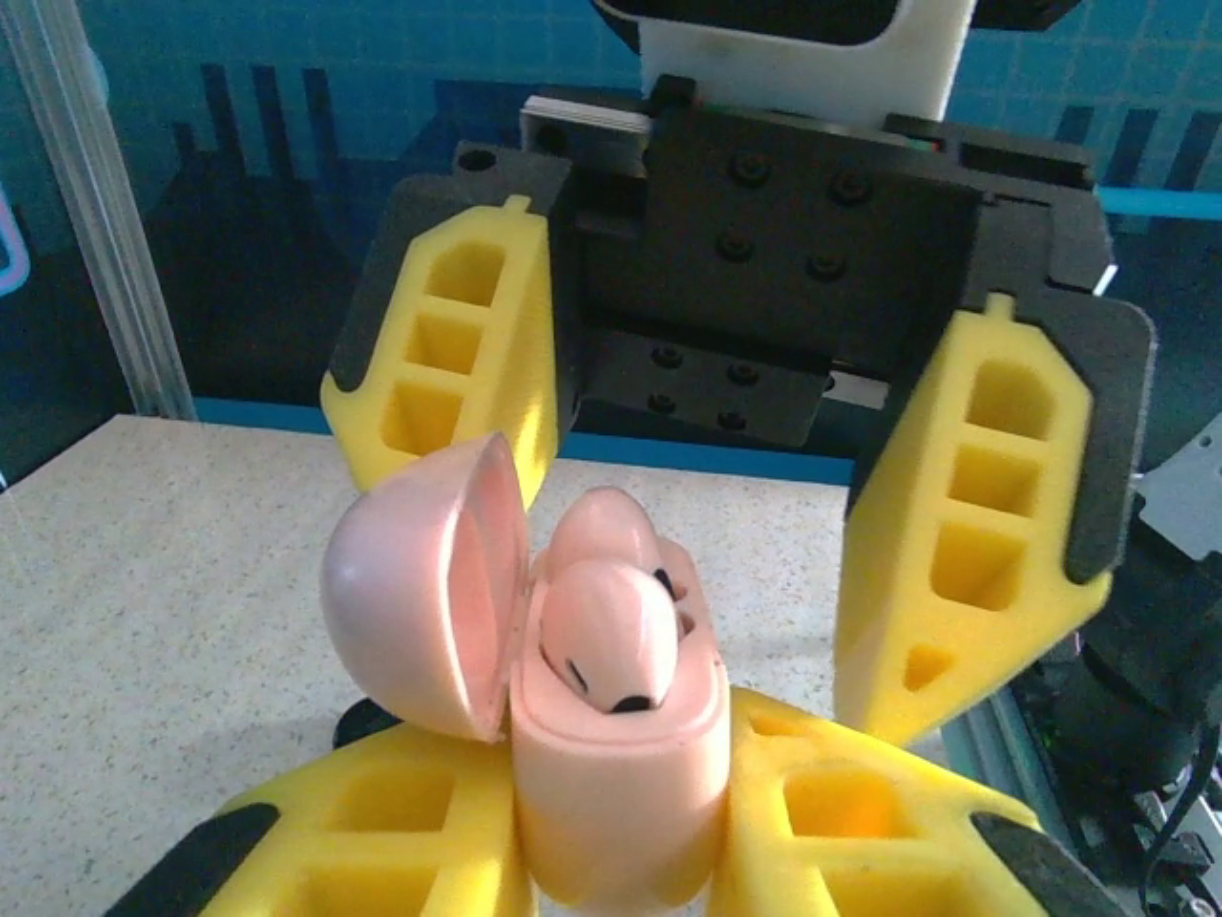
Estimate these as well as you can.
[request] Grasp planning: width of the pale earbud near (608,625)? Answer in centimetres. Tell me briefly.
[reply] The pale earbud near (608,625) is approximately 1.3 centimetres in width.
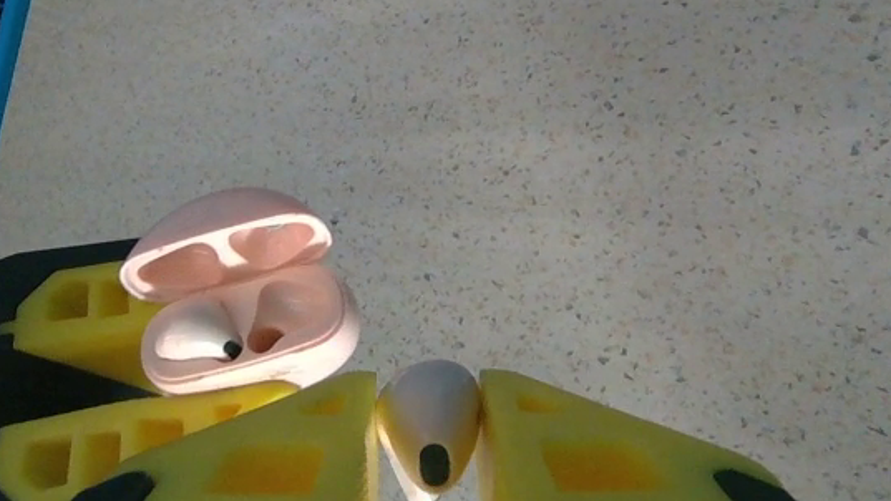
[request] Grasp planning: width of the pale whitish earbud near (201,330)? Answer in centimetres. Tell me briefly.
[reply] The pale whitish earbud near (201,330) is approximately 1.5 centimetres in width.
